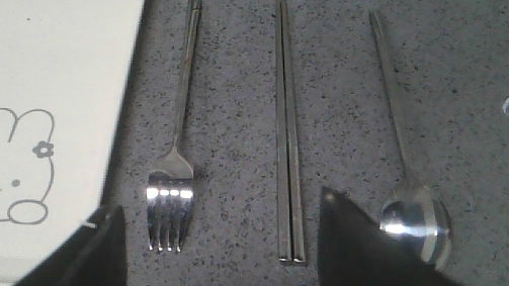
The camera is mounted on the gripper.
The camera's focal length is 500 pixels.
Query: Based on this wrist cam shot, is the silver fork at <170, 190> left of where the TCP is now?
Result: yes
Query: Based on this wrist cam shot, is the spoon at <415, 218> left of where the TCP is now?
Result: no
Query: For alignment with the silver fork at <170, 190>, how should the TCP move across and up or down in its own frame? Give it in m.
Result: You'd move 0.029 m left and 0.070 m down.
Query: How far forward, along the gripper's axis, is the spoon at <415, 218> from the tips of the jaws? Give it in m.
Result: 0.131 m along the approach axis.
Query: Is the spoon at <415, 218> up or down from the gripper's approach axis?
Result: It's down.
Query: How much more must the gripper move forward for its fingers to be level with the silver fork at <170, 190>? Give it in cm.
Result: 14.2 cm forward.
